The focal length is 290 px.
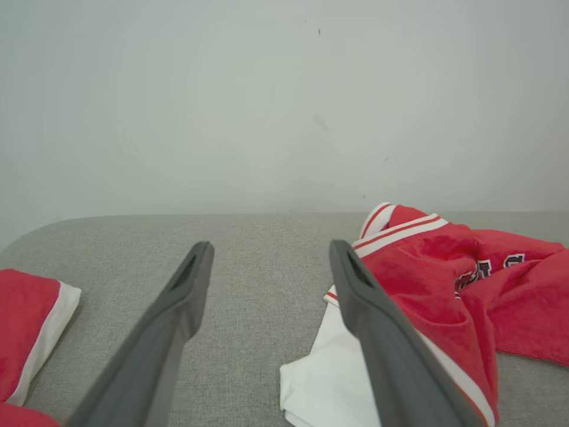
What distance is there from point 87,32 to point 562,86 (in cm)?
97.2

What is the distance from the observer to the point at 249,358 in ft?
0.725

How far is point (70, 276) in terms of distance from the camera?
0.298 meters

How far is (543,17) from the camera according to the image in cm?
57.7

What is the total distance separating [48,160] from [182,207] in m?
0.307

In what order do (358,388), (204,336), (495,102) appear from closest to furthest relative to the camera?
(358,388) → (204,336) → (495,102)

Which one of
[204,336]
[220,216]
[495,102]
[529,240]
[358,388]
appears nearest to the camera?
[358,388]

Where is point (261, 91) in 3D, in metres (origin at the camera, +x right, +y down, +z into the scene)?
(-0.047, -0.243, 0.589)

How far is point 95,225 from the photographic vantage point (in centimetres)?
40.3

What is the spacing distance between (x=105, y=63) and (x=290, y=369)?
618 millimetres

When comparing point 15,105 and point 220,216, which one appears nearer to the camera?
point 220,216

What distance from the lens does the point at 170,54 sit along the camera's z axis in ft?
1.768

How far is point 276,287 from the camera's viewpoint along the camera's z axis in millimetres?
289

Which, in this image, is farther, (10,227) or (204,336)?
(10,227)

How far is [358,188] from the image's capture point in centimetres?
72.1

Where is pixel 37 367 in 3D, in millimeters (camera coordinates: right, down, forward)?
(-187, 116, 195)

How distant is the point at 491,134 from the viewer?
2.253 feet

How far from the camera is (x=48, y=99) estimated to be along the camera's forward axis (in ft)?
1.794

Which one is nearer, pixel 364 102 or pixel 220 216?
pixel 220 216

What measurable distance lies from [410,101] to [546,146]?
37.8 cm

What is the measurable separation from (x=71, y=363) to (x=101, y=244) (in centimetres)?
17.8

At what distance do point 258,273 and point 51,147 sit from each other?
0.594m

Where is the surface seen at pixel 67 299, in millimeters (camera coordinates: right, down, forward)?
(-190, 76, 235)
